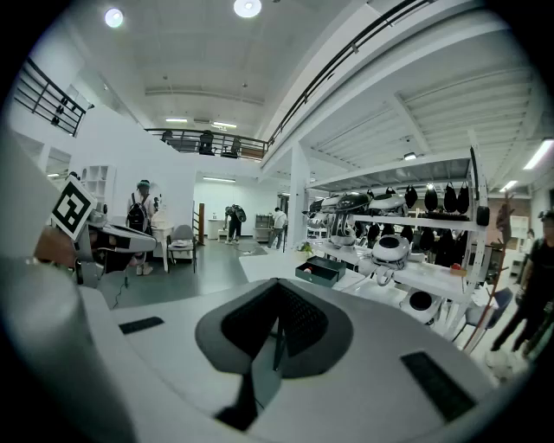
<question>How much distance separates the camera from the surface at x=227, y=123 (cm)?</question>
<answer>561 centimeters</answer>
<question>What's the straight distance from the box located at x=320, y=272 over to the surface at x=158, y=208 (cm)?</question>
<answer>299 centimeters</answer>
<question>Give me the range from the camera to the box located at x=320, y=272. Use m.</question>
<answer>0.81 meters</answer>
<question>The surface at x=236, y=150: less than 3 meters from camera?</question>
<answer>no</answer>
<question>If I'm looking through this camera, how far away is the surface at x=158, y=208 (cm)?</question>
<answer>208 centimeters</answer>
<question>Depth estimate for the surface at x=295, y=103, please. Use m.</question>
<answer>2.46 meters</answer>
